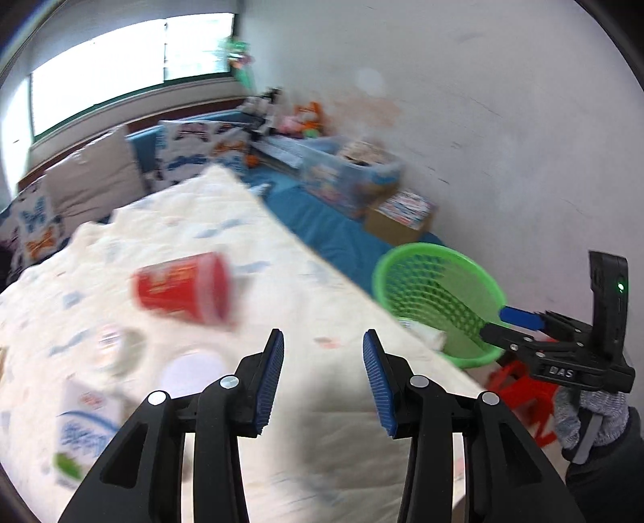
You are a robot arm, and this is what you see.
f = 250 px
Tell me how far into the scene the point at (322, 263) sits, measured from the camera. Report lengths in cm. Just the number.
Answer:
35.3
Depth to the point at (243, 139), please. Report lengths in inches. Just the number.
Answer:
53.7
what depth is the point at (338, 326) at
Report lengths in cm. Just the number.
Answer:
27.9
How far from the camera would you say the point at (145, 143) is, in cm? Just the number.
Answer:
105.4
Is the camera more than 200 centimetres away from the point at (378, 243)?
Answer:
No
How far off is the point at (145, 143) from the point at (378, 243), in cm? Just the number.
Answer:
144.5
